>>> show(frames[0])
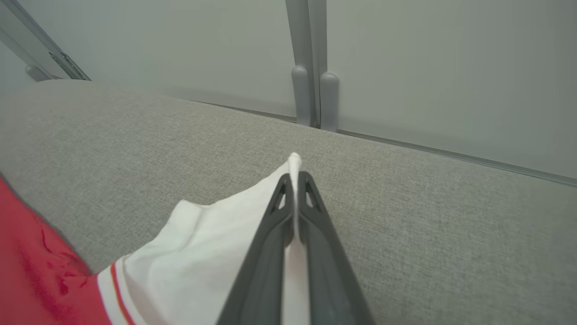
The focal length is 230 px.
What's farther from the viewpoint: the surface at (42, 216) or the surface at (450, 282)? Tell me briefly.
The surface at (42, 216), I'd say.

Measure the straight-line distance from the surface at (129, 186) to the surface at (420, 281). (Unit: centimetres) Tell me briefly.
Around 23.9 centimetres.

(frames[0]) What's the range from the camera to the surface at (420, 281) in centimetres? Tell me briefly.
About 13.9 centimetres.

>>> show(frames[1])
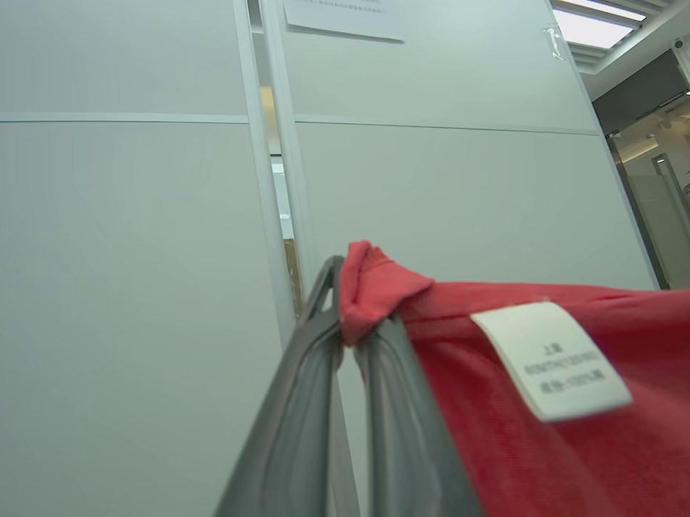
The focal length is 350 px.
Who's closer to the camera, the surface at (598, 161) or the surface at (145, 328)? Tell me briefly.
The surface at (145, 328), I think.

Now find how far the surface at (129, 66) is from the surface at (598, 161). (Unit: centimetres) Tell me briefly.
119.2 centimetres or so.

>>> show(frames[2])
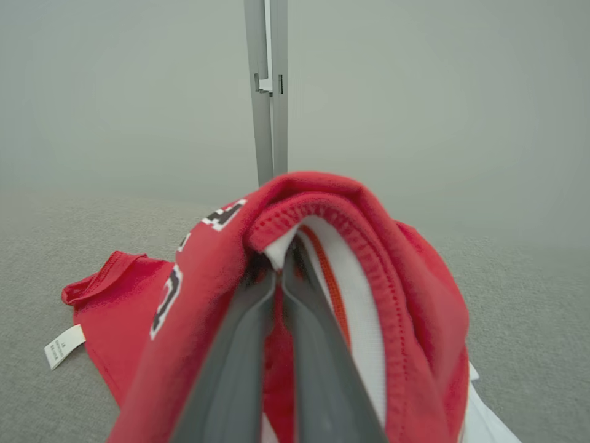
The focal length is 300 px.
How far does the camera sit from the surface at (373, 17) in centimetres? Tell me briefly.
Looks like 51.6 centimetres.

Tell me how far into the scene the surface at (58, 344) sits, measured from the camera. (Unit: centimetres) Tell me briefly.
Somewhere near 23.1 centimetres.

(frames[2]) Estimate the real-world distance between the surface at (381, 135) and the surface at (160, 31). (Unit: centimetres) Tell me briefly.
roughly 50.2 centimetres

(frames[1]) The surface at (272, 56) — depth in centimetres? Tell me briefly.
The camera is 74.9 centimetres from the surface at (272, 56).

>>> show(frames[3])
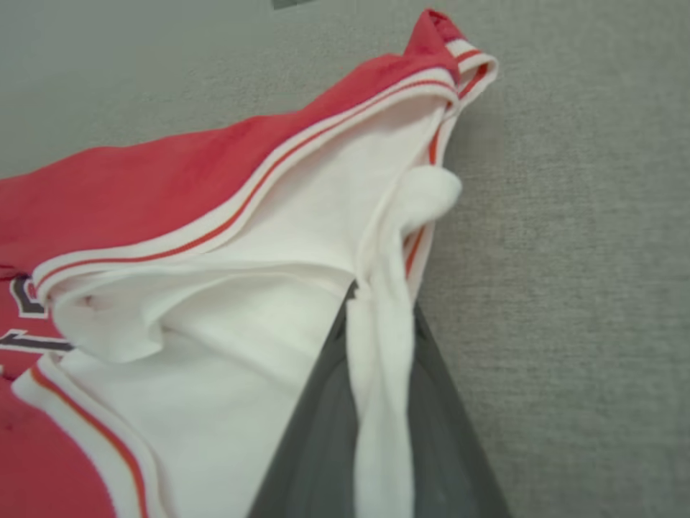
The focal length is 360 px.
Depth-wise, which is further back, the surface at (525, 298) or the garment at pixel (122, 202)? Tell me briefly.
The farther one is the garment at pixel (122, 202).

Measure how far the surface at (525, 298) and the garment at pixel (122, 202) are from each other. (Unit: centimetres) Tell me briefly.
That's roughly 17.1 centimetres.

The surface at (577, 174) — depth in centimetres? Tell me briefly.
Estimated at 11.7 centimetres.

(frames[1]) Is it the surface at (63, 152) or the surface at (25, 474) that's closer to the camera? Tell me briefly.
The surface at (25, 474).

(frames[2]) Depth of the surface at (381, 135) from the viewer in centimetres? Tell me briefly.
Estimated at 61.8 centimetres.

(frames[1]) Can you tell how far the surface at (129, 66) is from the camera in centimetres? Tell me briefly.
65.5 centimetres from the camera.

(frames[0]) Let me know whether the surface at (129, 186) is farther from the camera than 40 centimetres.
Nope

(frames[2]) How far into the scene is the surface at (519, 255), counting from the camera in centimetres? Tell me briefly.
The camera is 36.2 centimetres from the surface at (519, 255).

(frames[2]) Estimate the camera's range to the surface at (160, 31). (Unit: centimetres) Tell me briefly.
Maybe 59.6 centimetres.

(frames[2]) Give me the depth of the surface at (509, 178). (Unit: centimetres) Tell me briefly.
The surface at (509, 178) sits about 61.6 centimetres away.

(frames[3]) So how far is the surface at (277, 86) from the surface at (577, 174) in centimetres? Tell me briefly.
Roughly 16.1 centimetres.

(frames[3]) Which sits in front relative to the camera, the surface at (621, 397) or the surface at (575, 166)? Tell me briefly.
The surface at (621, 397) is closer to the camera.

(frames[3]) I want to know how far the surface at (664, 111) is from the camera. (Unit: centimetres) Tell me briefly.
Roughly 12.1 centimetres from the viewpoint.

